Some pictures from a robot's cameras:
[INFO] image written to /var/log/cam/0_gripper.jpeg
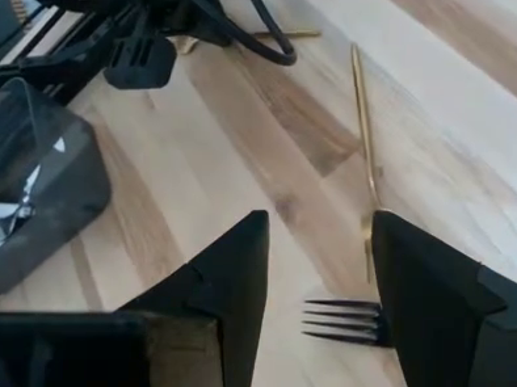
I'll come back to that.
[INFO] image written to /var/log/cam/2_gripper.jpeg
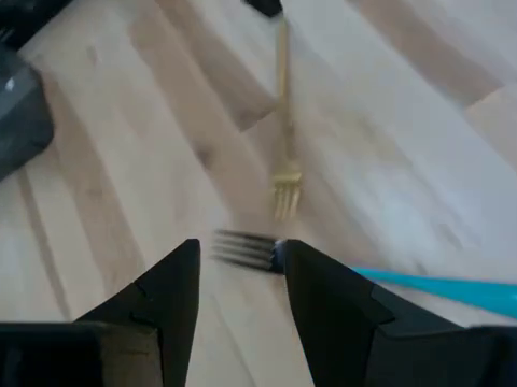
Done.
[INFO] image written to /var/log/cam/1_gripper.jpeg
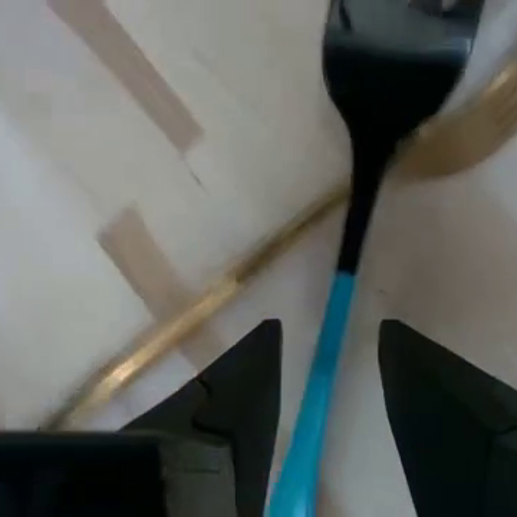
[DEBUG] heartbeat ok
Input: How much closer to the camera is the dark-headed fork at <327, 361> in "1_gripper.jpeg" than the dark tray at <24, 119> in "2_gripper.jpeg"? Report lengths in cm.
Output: 24.8 centimetres.
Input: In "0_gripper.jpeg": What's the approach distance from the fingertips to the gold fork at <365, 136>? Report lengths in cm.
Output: Approximately 20.2 centimetres.
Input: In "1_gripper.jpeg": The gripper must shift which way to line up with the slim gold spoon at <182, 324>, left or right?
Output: Left.
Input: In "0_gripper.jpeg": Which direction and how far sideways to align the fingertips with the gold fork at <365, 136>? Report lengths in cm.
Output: Right 4.9 centimetres.
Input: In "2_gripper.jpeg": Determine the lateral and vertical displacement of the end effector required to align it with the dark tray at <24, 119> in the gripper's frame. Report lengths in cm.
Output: Left 20.3 centimetres; up 0.3 centimetres.
